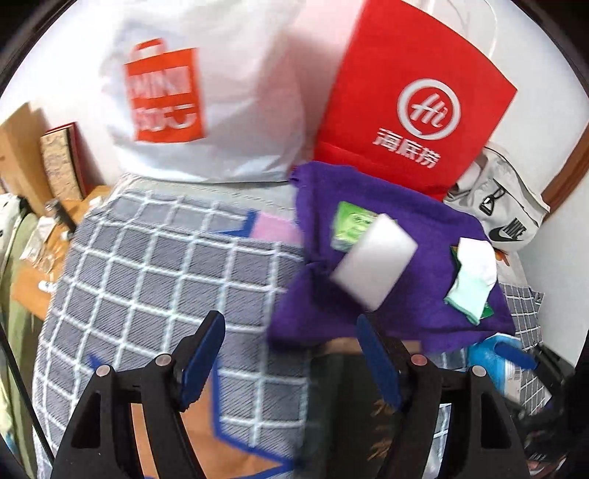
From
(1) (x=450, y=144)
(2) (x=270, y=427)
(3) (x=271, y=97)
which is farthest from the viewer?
(1) (x=450, y=144)

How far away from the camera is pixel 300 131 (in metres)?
0.250

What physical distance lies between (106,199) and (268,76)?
234 millimetres

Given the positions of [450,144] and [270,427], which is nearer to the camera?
[270,427]

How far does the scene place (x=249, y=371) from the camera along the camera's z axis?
162 millimetres

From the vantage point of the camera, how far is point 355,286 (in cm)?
18.8

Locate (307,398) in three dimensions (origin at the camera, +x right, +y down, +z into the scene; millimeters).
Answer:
(14, 120, 164)

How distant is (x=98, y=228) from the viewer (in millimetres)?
186

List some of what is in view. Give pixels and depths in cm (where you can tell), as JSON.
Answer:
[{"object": "white Nike bag", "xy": [504, 206]}, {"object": "white shopping bag", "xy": [206, 96], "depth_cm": 13.5}, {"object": "grey checked cloth", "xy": [147, 265], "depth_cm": 18.9}, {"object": "green packet", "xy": [350, 225], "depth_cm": 23.1}, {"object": "red bag", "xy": [416, 96], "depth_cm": 18.1}, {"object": "purple towel", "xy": [401, 280]}]

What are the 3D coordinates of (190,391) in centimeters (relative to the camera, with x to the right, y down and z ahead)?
(-3.5, 4.7, 6.4)

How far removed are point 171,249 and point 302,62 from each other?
0.964 ft

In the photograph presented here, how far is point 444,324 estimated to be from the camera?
0.732 ft

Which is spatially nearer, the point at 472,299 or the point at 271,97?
the point at 271,97

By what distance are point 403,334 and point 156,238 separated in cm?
26.1

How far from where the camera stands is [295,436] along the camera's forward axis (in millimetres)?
142

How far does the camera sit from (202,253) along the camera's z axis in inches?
8.26

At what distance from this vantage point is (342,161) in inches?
11.26

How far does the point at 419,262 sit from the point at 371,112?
19.8 centimetres
